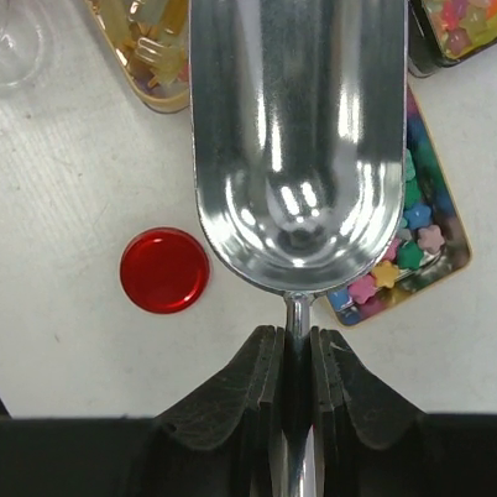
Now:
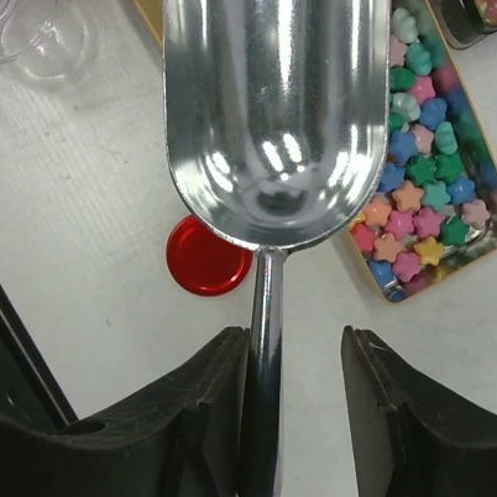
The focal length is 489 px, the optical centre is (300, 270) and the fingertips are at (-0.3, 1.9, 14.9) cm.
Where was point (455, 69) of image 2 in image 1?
[414, 99]
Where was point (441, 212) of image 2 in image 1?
[398, 235]
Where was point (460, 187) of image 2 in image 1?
[417, 212]
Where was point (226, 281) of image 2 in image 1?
[181, 299]
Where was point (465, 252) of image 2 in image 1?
[419, 276]
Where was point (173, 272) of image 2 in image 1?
[126, 288]
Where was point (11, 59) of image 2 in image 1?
out of view
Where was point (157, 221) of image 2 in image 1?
[112, 236]
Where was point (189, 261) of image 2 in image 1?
[143, 277]
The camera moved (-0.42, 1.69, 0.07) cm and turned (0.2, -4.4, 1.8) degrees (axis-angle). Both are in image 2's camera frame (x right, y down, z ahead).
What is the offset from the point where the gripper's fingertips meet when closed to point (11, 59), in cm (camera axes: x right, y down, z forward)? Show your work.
Same point in image 1: out of view, so can't triangulate
Estimated depth ≈ 26.3 cm
Right of the camera ≈ -15.8 cm
Down from the camera ≈ -11.5 cm
From the fingertips = (right, down, depth) - fingertips = (-15.8, -11.5, 26.3) - (-0.3, 1.9, 14.9) = (-15.5, -13.4, 11.4) cm
If I closed now, would that point be between the fingertips? no
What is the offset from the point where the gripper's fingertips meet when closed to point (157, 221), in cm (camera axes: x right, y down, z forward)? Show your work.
Same point in image 1: (112, 236)
Lens distortion: small
Without the rotation = (112, 236) rotated by (-0.2, 4.4, -1.8) degrees = (153, 244)
Disparity in y = 244 - 221 = 23 px
Pixels from centre = 244 - 270 = -26 px
Depth = (focal length * move down - pixels from centre * move ahead) / disparity = (489 * 1.69 - (-26) * 0.07) / 23 = (826.41 - (-1.82)) / 23 = 828.23 / 23 = 36.0 cm
Right of the camera = (x - centre x) * depth / focal length = (157 - 300) * 36.0 / 489 = -10.5 cm
Down from the camera = (y - centre y) * depth / focal length = (221 - 270) * 36.0 / 489 = -3.6 cm
From the fingertips = (right, down, depth) - fingertips = (-10.5, -3.6, 36.0) - (-0.3, 1.9, 14.9) = (-10.2, -5.5, 21.1) cm
If I closed now, would that point be between the fingertips? no
